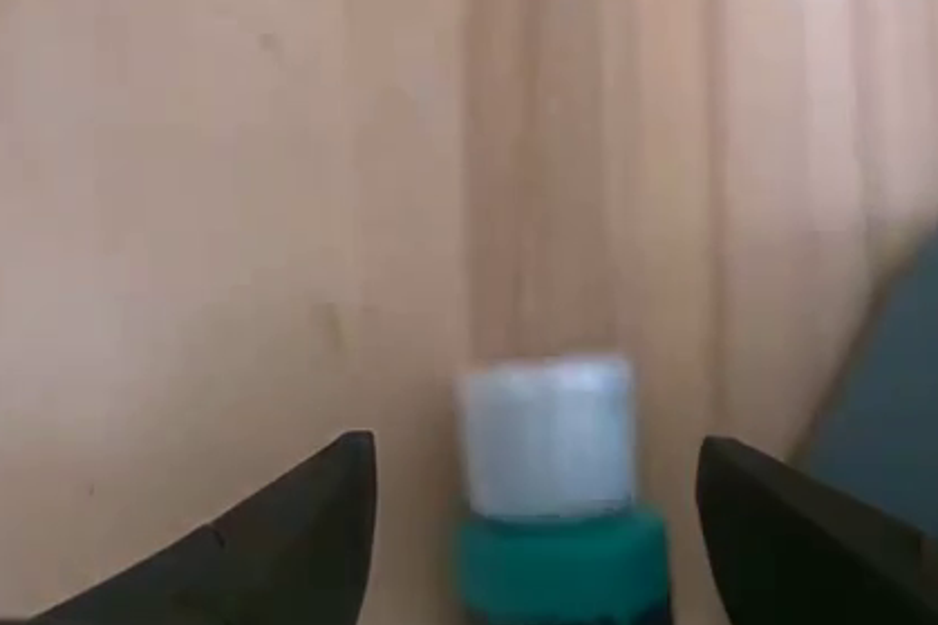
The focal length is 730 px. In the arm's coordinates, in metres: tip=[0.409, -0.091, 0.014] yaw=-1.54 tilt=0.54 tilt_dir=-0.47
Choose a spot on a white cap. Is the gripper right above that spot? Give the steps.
White cap: pixel (545, 408)
Where the gripper would land: (552, 509)
Gap right in the picture ≈ -0.004 m
Gap up in the picture ≈ 0.015 m
Picture right, in the arm's axes = (cos(yaw), sin(yaw)) = (cos(-1.54), sin(-1.54)) = (0.031, -1.000)
Picture up, in the arm's axes = (-sin(yaw), cos(yaw)) = (1.000, 0.031)
Move = gap right × picture right + gap up × picture up = -0.004 × (0.031, -1.000) + 0.015 × (1.000, 0.031) = (0.015, 0.004) m
Target = tip + move = (0.409, -0.091) + (0.015, 0.004) = (0.424, -0.087) m
Length of the move = √(0.015² + 0.004²) = 0.016 m
Lined up (within 0.02 m)? 0.016 < 0.02, so yes
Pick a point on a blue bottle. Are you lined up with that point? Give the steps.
Blue bottle: pixel (565, 585)
Where the gripper would land: (552, 509)
Gap right in the picture ≈ -0.002 m
Gap up in the picture ≈ -0.010 m
Picture right, in the arm's axes = (cos(yaw), sin(yaw)) = (cos(-1.54), sin(-1.54)) = (0.031, -1.000)
Picture up, in the arm's axes = (-sin(yaw), cos(yaw)) = (1.000, 0.031)
Move = gap right × picture right + gap up × picture up = -0.002 × (0.031, -1.000) + (-0.010) × (1.000, 0.031) = (-0.010, 0.002) m
Target = tip + move = (0.409, -0.091) + (-0.010, 0.002) = (0.399, -0.089) m
Length of the move = √((-0.010)² + 0.002²) = 0.010 m
Lined up (within 0.02 m)? 0.010 < 0.02, so yes
